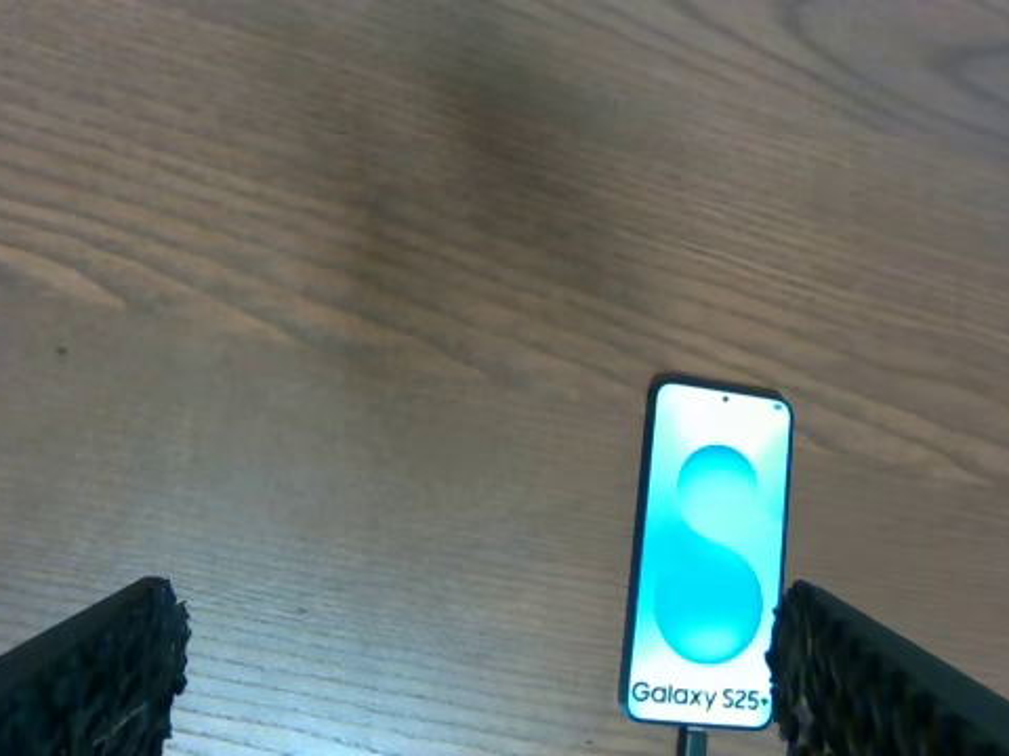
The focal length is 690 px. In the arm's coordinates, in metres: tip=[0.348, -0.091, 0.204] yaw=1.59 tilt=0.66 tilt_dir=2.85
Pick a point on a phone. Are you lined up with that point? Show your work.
Phone: pixel (711, 534)
Going straight down, the gripper lands at: (369, 532)
Gap right in the image ≈ 0.158 m
Gap up in the image ≈ -0.001 m
Image right, in the arm's axes = (cos(yaw), sin(yaw)) = (cos(1.59), sin(1.59)) = (-0.019, 1.000)
Image up, in the arm's axes = (-sin(yaw), cos(yaw)) = (-1.000, -0.019)
Move = gap right × image right + gap up × image up = 0.158 × (-0.019, 1.000) + (-0.001) × (-1.000, -0.019) = (-0.002, 0.158) m
New position = tip + move = (0.348, -0.091) + (-0.002, 0.158) = (0.346, 0.067) m
Length of the move = √((-0.002)² + 0.158²) = 0.158 m
Lined up (within 0.02 m)? 0.158 ≥ 0.02, so no
